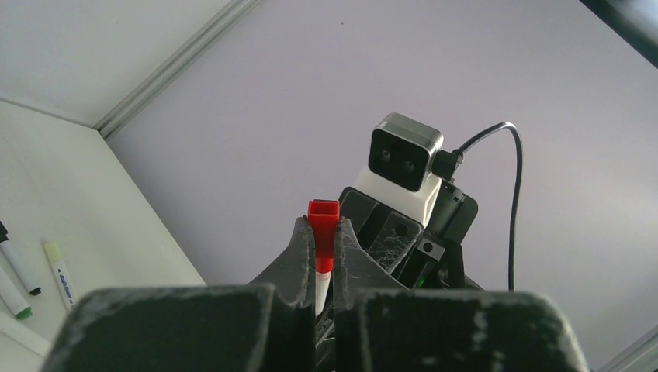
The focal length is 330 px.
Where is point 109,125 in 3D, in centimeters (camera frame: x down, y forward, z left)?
(-13.9, 74.6, 49.9)

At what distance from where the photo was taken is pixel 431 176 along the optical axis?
0.230 metres

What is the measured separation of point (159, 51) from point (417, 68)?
548mm

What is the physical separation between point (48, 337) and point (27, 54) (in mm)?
462

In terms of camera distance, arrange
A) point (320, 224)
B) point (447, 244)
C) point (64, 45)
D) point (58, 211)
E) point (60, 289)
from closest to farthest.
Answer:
point (320, 224) → point (447, 244) → point (60, 289) → point (58, 211) → point (64, 45)

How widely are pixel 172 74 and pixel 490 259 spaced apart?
30.69 inches

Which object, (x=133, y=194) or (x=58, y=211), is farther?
(x=133, y=194)

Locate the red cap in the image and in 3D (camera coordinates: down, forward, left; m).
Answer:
[323, 213], at (0.011, 0.140, 0.003)

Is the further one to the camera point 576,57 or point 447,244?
point 576,57

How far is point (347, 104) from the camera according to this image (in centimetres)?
70.7

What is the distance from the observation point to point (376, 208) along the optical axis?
0.218 metres

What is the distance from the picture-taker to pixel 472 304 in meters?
0.034

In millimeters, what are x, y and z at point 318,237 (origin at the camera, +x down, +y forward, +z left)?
(18, 118, 4)

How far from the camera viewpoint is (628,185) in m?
0.609

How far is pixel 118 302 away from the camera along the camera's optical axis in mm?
34

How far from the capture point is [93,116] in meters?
0.717

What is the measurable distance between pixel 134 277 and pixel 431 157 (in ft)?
1.615

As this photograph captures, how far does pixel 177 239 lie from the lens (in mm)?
718
